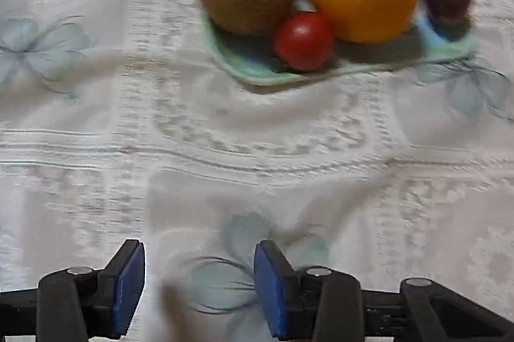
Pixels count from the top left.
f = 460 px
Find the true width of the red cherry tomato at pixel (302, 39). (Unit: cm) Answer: 3.4 cm
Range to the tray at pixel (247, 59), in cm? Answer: 24.7 cm
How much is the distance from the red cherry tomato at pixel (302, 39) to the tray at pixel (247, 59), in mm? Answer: 32 mm
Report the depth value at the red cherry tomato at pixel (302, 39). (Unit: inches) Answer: 9.2 in
